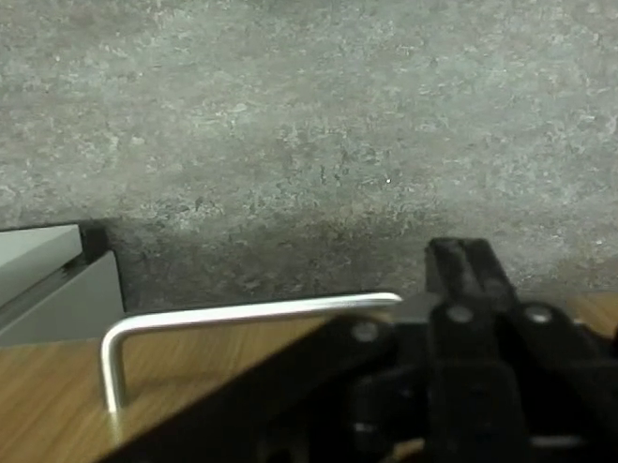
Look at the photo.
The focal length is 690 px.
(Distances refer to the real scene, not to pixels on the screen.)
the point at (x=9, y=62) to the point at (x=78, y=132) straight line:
5.5 in
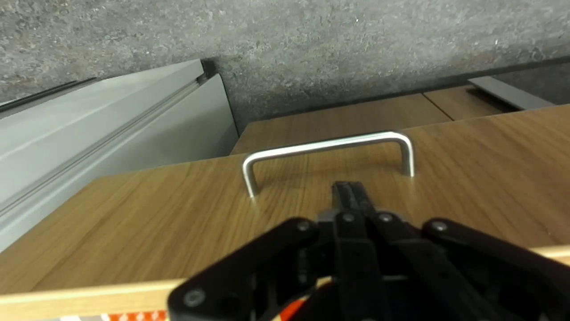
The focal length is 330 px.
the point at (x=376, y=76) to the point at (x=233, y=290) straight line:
36.0 in
